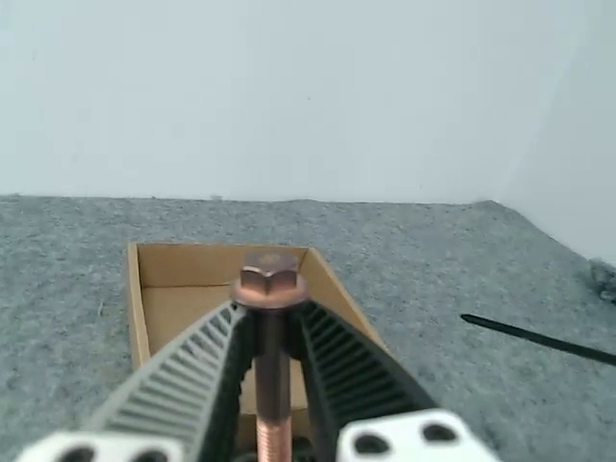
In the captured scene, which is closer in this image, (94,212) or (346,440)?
(346,440)

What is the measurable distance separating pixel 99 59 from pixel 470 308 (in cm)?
46.2

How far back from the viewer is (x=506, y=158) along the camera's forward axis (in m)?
0.750

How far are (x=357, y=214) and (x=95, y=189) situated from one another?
1.077 feet

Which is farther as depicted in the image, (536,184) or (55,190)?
(536,184)

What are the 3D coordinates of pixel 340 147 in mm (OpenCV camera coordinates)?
(45, -121, 602)

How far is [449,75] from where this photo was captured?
0.605 metres

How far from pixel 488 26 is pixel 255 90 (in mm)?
330

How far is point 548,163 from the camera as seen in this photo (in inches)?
28.39

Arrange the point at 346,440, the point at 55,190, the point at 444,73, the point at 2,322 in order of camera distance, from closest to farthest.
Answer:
the point at 346,440 → the point at 2,322 → the point at 55,190 → the point at 444,73

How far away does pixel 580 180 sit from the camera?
674 mm

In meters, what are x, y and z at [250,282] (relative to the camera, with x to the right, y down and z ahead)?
(-0.015, 0.012, 0.112)

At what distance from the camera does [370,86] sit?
1.858 feet

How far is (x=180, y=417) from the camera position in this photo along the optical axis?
0.077 m

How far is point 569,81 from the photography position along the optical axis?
677 mm

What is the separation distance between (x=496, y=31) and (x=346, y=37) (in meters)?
0.226

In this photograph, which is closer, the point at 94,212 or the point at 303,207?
the point at 94,212

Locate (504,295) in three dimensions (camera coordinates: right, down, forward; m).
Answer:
(0.227, 0.070, 0.502)

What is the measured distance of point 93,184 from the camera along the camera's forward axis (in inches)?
19.82

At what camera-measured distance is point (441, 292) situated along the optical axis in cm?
48.0

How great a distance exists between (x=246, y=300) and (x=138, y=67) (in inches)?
16.70

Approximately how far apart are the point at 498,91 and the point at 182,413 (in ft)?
2.298

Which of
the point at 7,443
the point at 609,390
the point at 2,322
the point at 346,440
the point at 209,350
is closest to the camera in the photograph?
the point at 346,440
